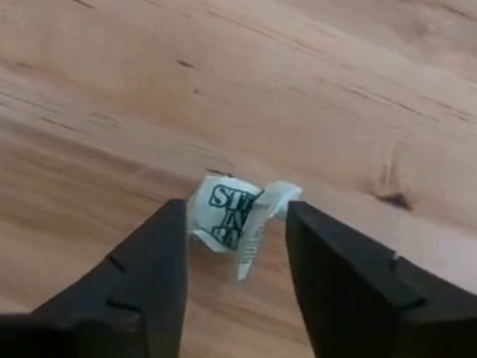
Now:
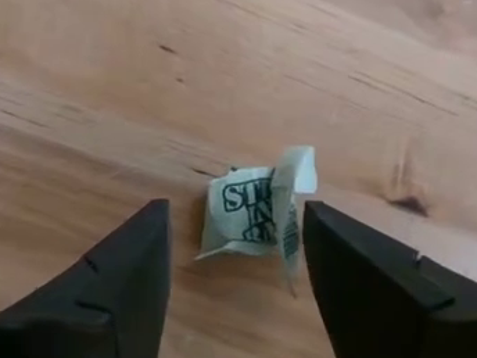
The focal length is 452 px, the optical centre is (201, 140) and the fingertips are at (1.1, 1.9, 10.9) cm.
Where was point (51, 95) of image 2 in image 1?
[85, 104]
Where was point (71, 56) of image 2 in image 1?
[102, 70]
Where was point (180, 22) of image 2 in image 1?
[198, 41]
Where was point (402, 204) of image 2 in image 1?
[389, 200]
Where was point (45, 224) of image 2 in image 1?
[78, 216]
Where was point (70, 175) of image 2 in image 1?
[100, 174]
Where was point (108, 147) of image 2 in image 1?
[134, 150]
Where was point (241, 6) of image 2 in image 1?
[250, 26]
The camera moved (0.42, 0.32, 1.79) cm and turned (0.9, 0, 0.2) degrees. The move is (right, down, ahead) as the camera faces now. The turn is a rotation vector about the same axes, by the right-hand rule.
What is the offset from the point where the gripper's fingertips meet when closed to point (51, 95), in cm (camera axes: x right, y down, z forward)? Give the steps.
Match in image 1: (85, 104)
Lens distortion: small
Corrected for the turn = (85, 104) rotated by (-0.9, 0, -0.2) degrees = (85, 112)
Shift in x = 85 - 51 = 34 px
Pixels from centre = 85 - 201 = -116 px
Depth = (focal length · move right - pixels from centre · move ahead) / shift = (452 · 0.42 - (-116) · 1.79) / 34 = (189.84 - (-207.64)) / 34 = 397.48 / 34 = 11.7 cm
Right of the camera = (x - centre x) · depth / focal length = (51 - 201) · 11.7 / 452 = -3.9 cm
Down from the camera = (y - centre y) · depth / focal length = (95 - 140) · 11.7 / 452 = -1.2 cm
Offset = (right, down, depth) - fingertips = (-3.9, -1.2, 11.7) - (1.1, 1.9, 10.9) = (-5.0, -3.1, 0.8) cm
Between the fingers? no
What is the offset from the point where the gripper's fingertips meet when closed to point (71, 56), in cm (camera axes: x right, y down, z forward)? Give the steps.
Match in image 1: (102, 70)
Lens distortion: small
Corrected for the turn = (102, 70) rotated by (-0.9, 0, -0.2) degrees = (102, 78)
Shift in x = 102 - 71 = 31 px
Pixels from centre = 102 - 201 = -99 px
Depth = (focal length · move right - pixels from centre · move ahead) / shift = (452 · 0.42 - (-99) · 1.79) / 31 = (189.84 - (-177.21)) / 31 = 367.05 / 31 = 11.8 cm
Right of the camera = (x - centre x) · depth / focal length = (71 - 201) · 11.8 / 452 = -3.4 cm
Down from the camera = (y - centre y) · depth / focal length = (56 - 140) · 11.8 / 452 = -2.2 cm
Offset = (right, down, depth) - fingertips = (-3.4, -2.2, 11.8) - (1.1, 1.9, 10.9) = (-4.5, -4.1, 0.9) cm
Between the fingers? no
